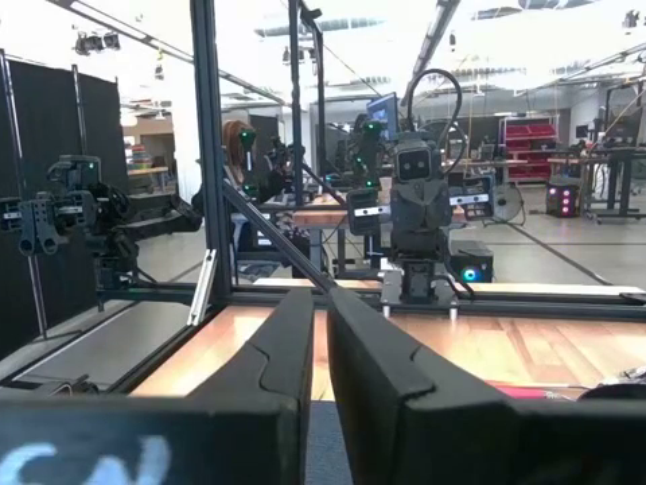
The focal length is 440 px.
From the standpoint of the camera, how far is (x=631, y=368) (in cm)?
51.4

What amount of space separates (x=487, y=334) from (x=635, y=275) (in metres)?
2.661

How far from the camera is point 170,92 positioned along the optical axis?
3.760 meters

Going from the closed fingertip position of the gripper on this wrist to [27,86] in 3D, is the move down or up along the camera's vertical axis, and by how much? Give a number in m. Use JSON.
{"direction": "up", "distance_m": 0.829}

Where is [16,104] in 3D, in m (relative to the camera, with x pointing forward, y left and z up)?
(2.030, 1.547, 0.699)

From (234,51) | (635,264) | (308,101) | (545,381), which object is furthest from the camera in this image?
(234,51)

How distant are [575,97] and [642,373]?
4.360 m

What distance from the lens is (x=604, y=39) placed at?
12.967 ft

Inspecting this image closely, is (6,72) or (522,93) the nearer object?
(6,72)

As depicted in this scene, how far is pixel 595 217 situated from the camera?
4.271 meters

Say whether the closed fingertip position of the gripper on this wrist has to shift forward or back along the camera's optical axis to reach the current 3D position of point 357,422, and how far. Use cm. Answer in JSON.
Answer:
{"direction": "back", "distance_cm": 2.6}

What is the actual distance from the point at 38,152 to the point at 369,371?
2628 millimetres

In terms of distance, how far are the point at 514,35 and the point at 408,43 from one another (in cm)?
90.0

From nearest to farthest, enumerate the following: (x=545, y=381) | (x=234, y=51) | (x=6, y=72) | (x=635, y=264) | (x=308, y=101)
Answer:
(x=545, y=381) → (x=6, y=72) → (x=635, y=264) → (x=308, y=101) → (x=234, y=51)

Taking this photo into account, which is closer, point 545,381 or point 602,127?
point 545,381

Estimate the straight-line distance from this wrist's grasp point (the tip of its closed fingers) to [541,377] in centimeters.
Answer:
47.0

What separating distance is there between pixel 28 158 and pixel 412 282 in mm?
2219

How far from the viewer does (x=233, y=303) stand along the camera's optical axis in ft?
2.434

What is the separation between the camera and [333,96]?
415.7 centimetres

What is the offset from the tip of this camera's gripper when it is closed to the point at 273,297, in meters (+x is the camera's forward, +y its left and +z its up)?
(0.632, 0.085, -0.075)

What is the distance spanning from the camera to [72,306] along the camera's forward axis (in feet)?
7.884

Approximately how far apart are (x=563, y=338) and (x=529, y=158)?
396.8 cm

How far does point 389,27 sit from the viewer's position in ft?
13.081

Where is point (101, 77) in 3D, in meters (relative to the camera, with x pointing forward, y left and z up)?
(2.783, 1.498, 1.117)

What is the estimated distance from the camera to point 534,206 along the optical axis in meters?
4.229

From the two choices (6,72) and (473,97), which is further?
(473,97)

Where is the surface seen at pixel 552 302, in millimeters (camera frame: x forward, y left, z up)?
(680, -336, -88)
